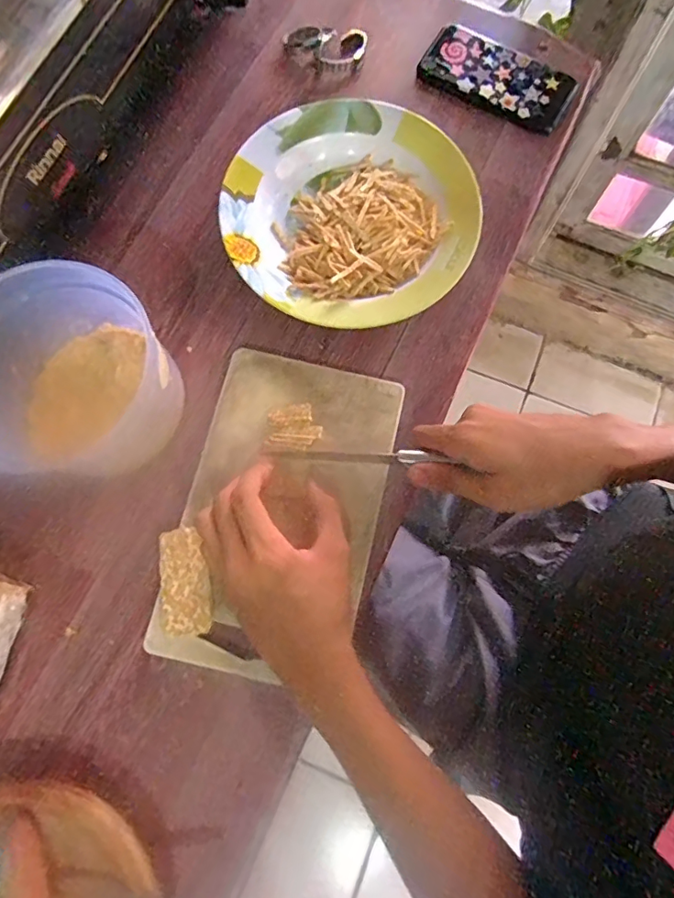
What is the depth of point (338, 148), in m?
0.438
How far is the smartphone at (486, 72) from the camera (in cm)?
50.9
